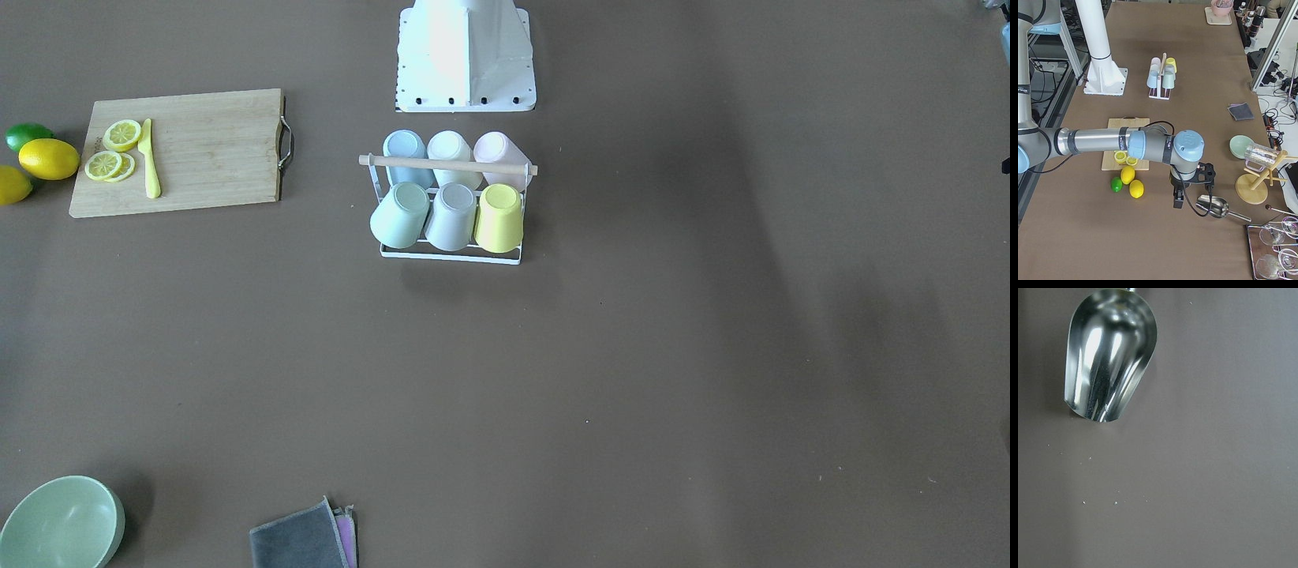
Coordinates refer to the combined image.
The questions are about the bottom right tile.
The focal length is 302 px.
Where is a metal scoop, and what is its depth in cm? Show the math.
Position in the image: (1108, 370)
Edges: (1066, 349), (1150, 359)
Span in the image = √((1150 − 1066)² + (359 − 349)²) = 85 px
True span ≈ 9.5 cm
Depth = focal length × true span / span in the image = 302 × 9.5 / 85 = 33.8 cm
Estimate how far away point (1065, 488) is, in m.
0.372
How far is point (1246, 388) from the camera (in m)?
0.378
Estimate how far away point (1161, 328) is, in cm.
37.1
